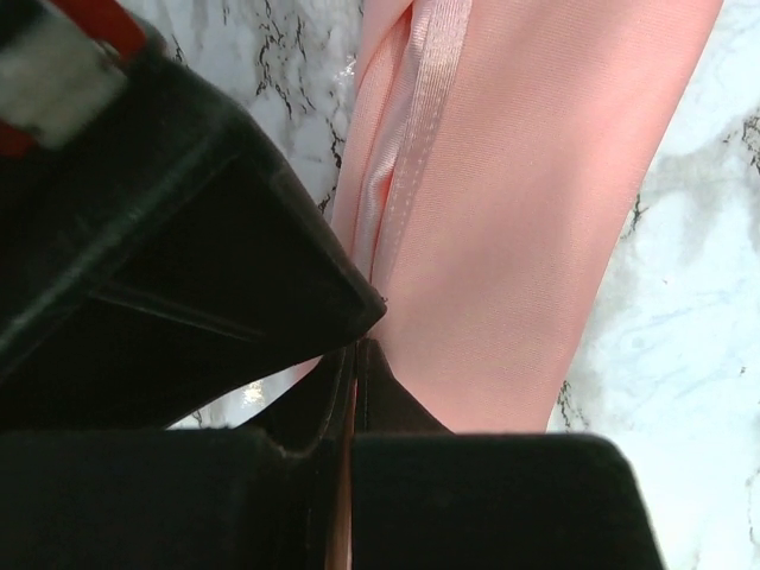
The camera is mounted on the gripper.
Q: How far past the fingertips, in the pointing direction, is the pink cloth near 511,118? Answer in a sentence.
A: Measured along the approach axis, the fingertips are short of the pink cloth near 511,118 by 3.8 centimeters.
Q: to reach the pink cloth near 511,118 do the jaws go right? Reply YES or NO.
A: YES
